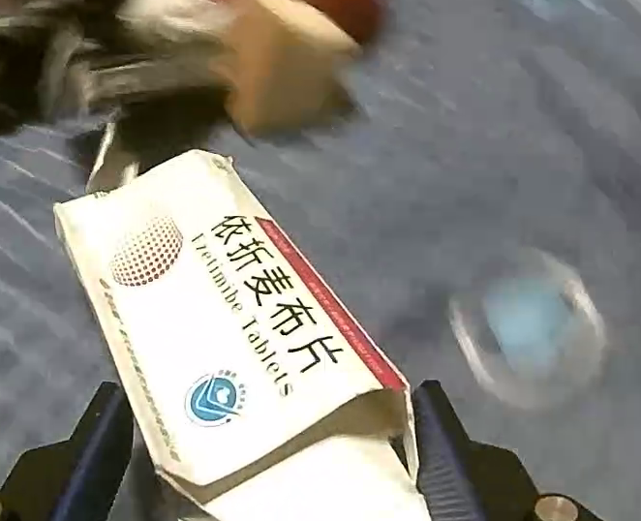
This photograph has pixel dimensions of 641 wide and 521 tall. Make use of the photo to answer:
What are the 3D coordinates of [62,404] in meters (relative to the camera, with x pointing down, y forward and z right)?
(0.043, 0.160, -0.075)

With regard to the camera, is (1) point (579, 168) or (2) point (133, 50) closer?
(1) point (579, 168)

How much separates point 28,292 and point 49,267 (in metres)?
0.013

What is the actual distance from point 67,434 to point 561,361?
0.460 ft

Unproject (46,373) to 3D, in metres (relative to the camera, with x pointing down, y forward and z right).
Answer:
(0.036, 0.167, -0.084)

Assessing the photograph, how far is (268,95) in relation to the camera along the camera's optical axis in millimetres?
234

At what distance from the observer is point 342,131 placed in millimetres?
242

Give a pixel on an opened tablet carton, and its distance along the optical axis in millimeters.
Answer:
(241,345), 131 millimeters

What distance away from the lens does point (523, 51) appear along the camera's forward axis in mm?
258

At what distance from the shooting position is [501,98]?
237mm

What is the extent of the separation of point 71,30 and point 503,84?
0.197 m

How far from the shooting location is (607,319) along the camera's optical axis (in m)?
0.159

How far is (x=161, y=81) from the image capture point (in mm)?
237

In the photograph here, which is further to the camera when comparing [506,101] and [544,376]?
[506,101]

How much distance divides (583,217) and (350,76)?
135 millimetres

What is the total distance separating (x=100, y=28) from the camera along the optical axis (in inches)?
9.89

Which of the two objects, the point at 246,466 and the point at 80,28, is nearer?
the point at 246,466

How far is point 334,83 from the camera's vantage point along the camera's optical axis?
0.242 metres
